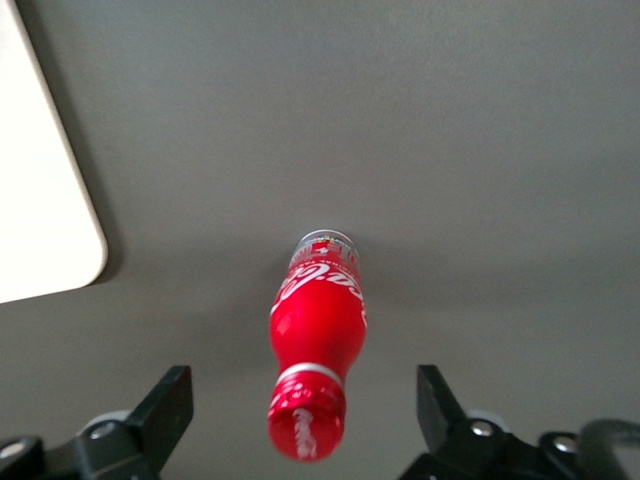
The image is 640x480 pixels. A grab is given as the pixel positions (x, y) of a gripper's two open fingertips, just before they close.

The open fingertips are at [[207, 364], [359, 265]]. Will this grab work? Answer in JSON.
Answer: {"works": false, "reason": "slips"}

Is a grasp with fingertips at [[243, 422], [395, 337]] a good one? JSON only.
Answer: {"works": true}

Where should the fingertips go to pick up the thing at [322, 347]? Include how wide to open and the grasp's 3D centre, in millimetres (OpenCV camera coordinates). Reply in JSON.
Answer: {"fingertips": [[268, 332], [370, 385]], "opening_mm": 46, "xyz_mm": [-2, 47, 152]}

